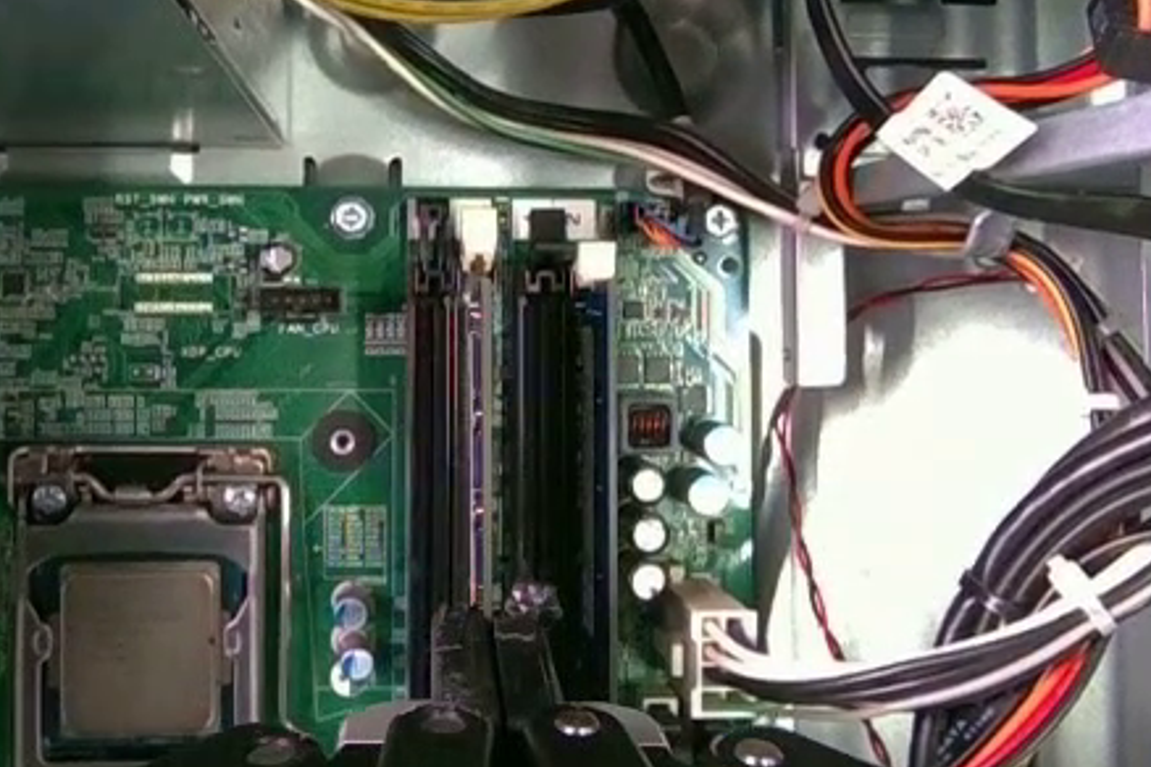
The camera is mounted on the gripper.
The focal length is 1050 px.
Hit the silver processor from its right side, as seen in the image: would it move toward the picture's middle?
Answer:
No.
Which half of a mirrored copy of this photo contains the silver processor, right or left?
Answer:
Right.
